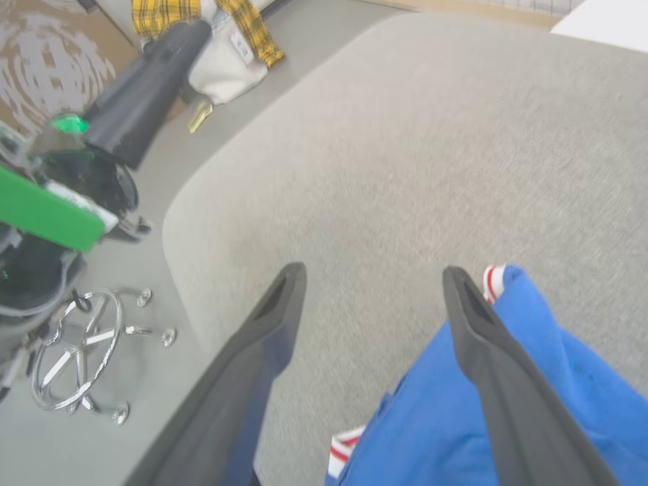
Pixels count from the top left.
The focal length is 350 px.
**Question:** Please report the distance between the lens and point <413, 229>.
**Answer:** around 278 mm

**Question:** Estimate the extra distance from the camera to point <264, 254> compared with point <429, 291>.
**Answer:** around 107 mm

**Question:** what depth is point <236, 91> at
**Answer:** around 1607 mm

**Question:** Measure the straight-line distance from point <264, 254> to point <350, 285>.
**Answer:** around 109 mm

